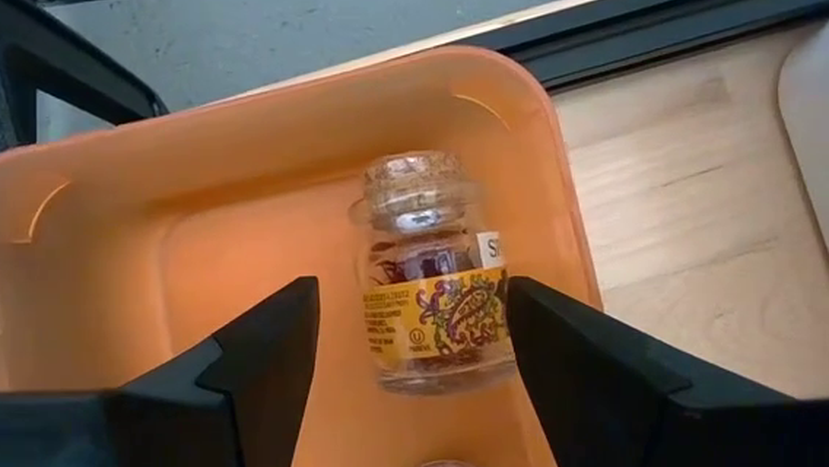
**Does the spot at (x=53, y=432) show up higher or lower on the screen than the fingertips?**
lower

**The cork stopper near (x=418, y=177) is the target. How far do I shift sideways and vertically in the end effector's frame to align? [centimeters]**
right 0.3 centimeters, then up 2.5 centimeters

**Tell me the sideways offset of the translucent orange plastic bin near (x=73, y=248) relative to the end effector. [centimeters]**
left 9.4 centimeters

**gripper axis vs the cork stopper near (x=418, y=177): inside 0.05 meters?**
yes

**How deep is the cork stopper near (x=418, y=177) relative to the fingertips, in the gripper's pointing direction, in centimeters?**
2.0 centimeters

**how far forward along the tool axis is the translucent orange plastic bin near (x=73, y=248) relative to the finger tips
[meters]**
0.027 meters

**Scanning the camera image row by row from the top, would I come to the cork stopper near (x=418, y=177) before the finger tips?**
yes

